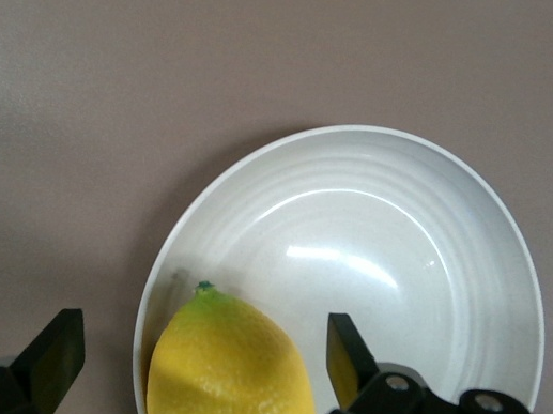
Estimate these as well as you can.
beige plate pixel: <389, 235>
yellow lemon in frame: Y.
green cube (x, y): No green cube in this image.
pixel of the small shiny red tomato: No small shiny red tomato visible.
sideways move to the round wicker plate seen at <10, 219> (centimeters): Round wicker plate not found.
